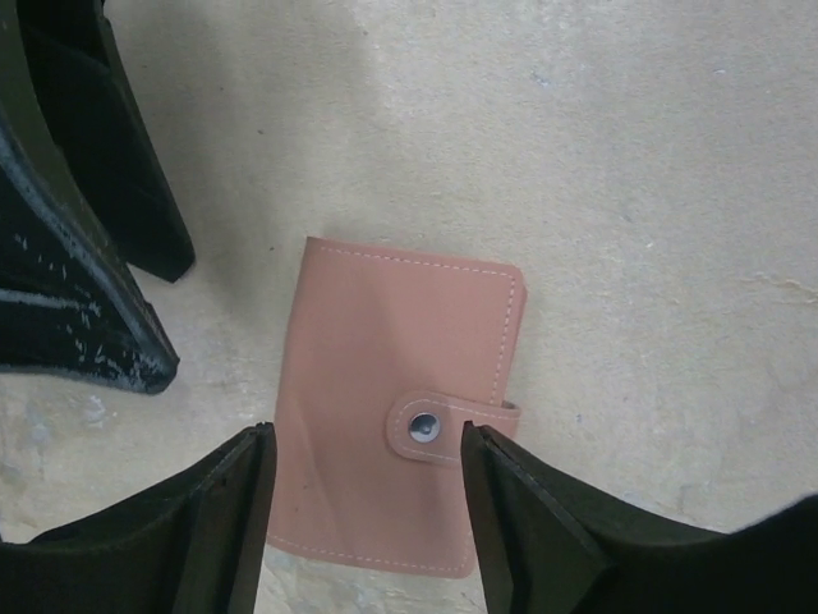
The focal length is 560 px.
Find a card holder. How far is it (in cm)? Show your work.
Position in the image: (405, 316)
Opposite edges: (376, 569), (419, 253)
Size in the image = sqrt((419 - 376)^2 + (569 - 253)^2) = 319 px
Physical size ≈ 10.4 cm
Distance from the camera = focal length * physical size / size in the image = 560 * 10.4 / 319 = 18.3 cm
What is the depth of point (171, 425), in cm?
20.5
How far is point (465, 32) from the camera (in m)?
0.184
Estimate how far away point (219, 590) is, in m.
0.092
